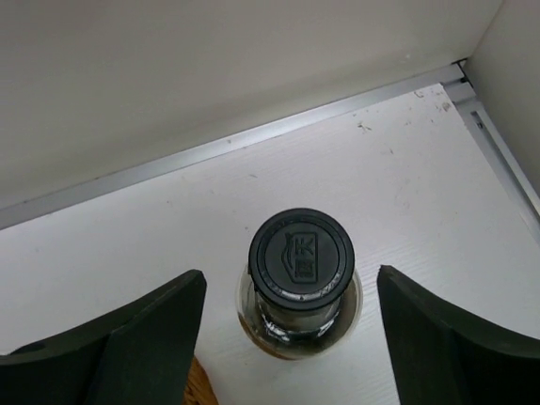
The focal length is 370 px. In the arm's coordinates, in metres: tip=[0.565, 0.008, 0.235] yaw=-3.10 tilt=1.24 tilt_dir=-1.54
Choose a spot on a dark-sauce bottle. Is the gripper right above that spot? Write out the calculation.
Dark-sauce bottle: pixel (302, 260)
Where the gripper would land: (290, 276)
Gap right in the picture: about 0.005 m
Gap up in the picture: about -0.004 m
Picture right, in the arm's axes = (cos(yaw), sin(yaw)) = (cos(-3.10), sin(-3.10)) = (-0.999, -0.042)
Picture up, in the arm's axes = (-sin(yaw), cos(yaw)) = (0.042, -0.999)
Move = gap right * picture right + gap up * picture up = 0.005 * (-0.999, -0.042) + (-0.004) * (0.042, -0.999) = (-0.005, 0.004) m
Goal = tip + move = (0.565, 0.008) + (-0.005, 0.004) = (0.560, 0.012) m
Length of the move = sqrt((-0.005)^2 + 0.004^2) = 0.006 m
Lined up (within 0.02 m)? 0.006 < 0.02, so yes
